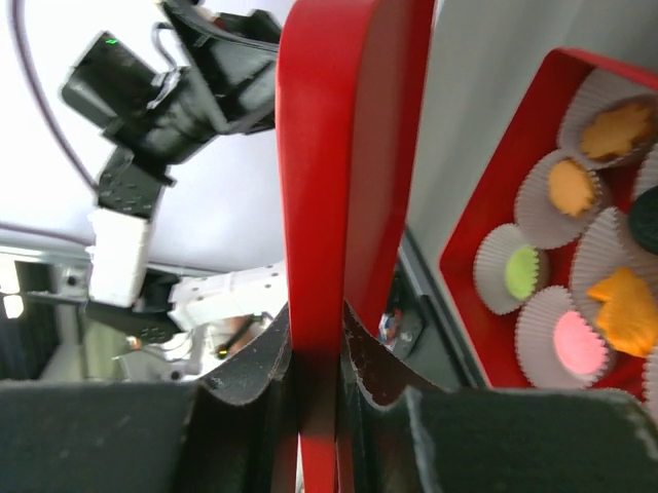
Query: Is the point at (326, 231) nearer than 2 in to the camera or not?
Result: no
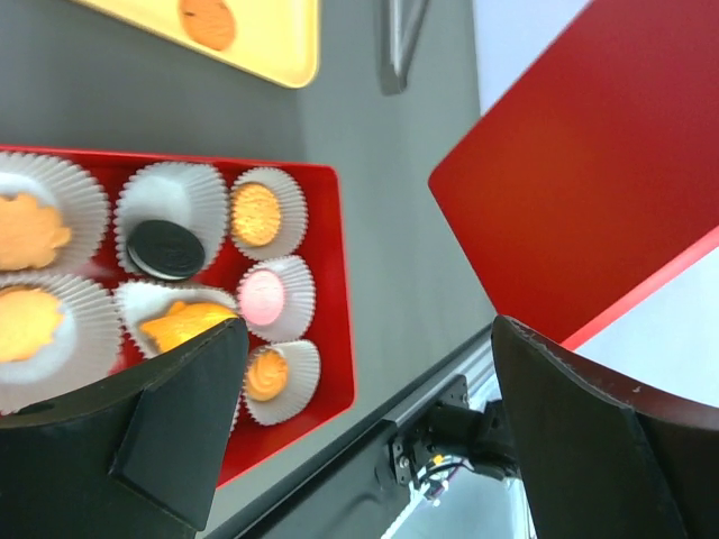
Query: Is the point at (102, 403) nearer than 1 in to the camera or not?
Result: no
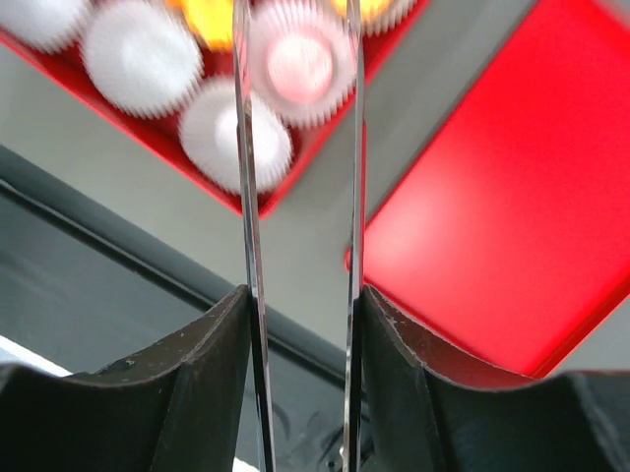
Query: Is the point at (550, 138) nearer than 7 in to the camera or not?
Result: no
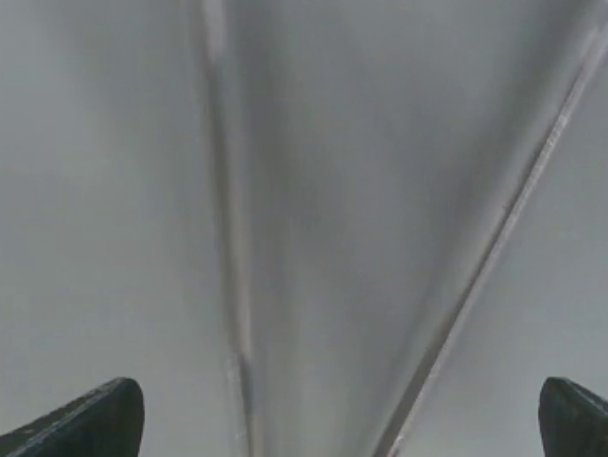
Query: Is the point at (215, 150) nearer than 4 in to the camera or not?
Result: no
